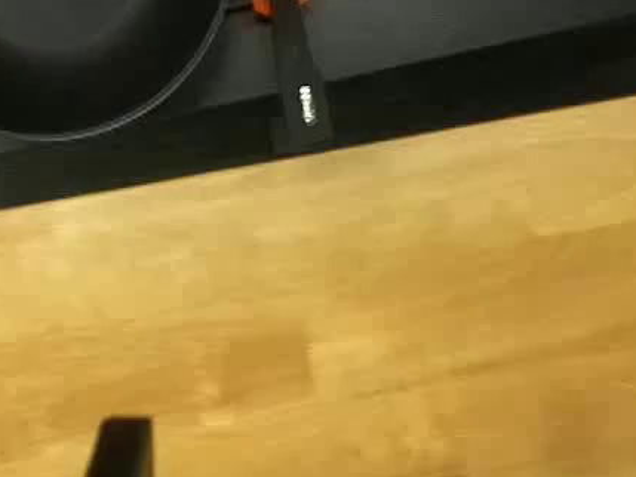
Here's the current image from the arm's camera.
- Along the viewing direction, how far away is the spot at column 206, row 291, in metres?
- 0.641 m
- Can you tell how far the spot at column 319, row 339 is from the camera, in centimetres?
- 65.1 cm
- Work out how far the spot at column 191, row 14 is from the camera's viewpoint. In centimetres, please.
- 64.3 cm
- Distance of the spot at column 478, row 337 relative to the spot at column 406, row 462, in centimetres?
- 8.8 cm
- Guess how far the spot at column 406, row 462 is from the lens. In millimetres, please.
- 663 mm
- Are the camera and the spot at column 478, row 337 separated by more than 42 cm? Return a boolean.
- true
